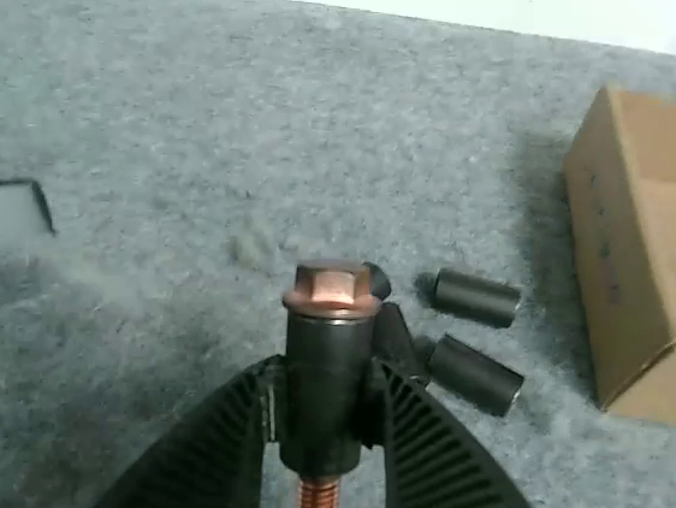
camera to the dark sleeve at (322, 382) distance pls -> The dark sleeve at (322, 382) sits about 4.4 inches away.
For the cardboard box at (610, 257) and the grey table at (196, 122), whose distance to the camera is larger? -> Looks like the grey table.
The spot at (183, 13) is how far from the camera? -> It's roughly 15.4 inches from the lens.
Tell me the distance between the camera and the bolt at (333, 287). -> 4.3 inches or so.
